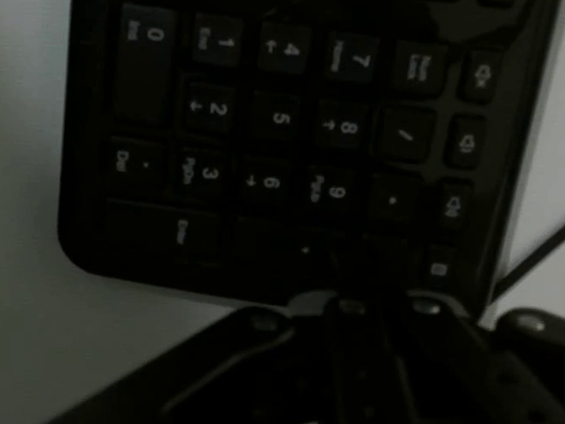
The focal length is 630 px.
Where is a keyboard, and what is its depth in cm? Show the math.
Position in the image: (311, 42)
Edges: (67, 87), (533, 111)
Span in pixels = √((533 − 67)² + (111 − 87)²) = 467 px
Real span ≈ 13.6 cm
Depth = focal length × real span / span in pixels = 630 × 13.6 / 467 = 18.3 cm
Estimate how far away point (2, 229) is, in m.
0.21
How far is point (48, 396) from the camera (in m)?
0.22
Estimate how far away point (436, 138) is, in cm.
18.2
